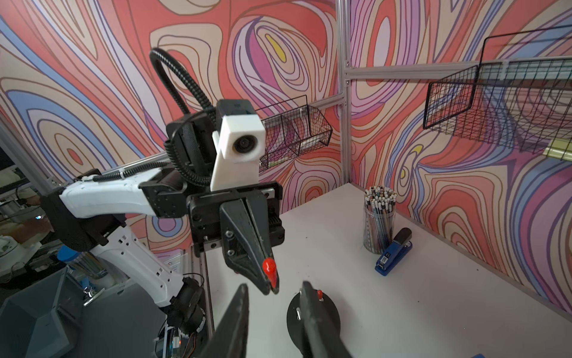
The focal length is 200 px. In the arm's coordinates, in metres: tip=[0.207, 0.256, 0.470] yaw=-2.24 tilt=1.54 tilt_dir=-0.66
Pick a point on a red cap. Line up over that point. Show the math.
Red cap: pixel (269, 265)
Going straight down, the gripper lands: below the picture
Offset right in the picture ≈ -0.012 m
Offset up in the picture ≈ 0.044 m
Picture right, in the arm's axes = (cos(yaw), sin(yaw)) = (cos(-2.24), sin(-2.24)) = (-0.620, -0.784)
Picture up, in the arm's axes = (-sin(yaw), cos(yaw)) = (0.784, -0.620)
Move = offset right × picture right + offset up × picture up = -0.012 × (-0.620, -0.784) + 0.044 × (0.784, -0.620) = (0.042, -0.018) m
Target = tip + move = (0.207, 0.256) + (0.042, -0.018) = (0.249, 0.238) m
Distance to move = √(0.042² + (-0.018)²) = 0.046 m
Lined up before moving (within 0.02 m)? 0.046 ≥ 0.02, so no
